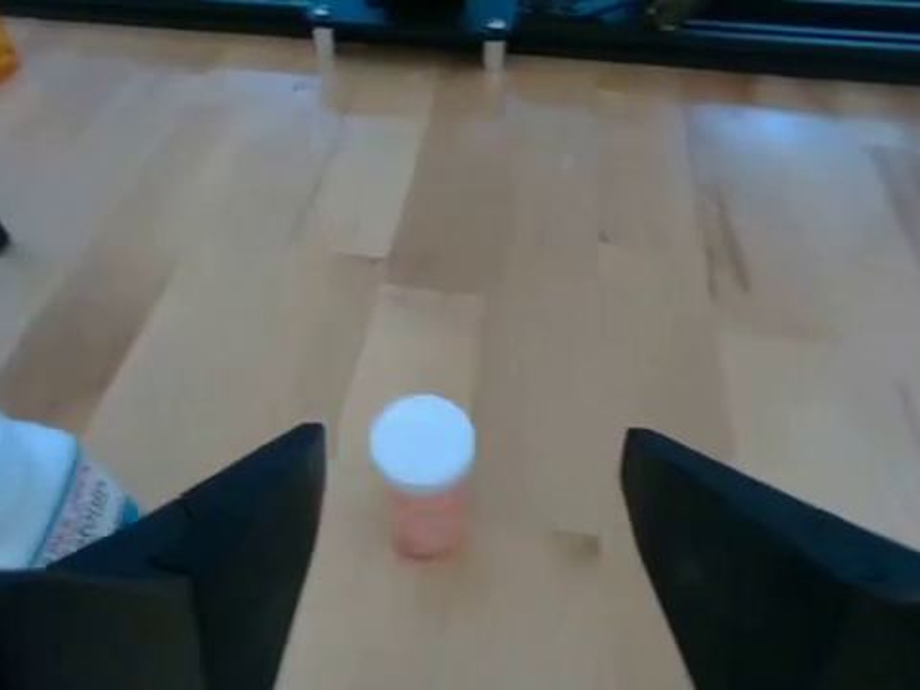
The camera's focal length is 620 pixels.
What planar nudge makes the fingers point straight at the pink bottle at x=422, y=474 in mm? left: 10 and down: 26
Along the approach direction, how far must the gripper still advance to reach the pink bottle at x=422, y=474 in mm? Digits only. 38
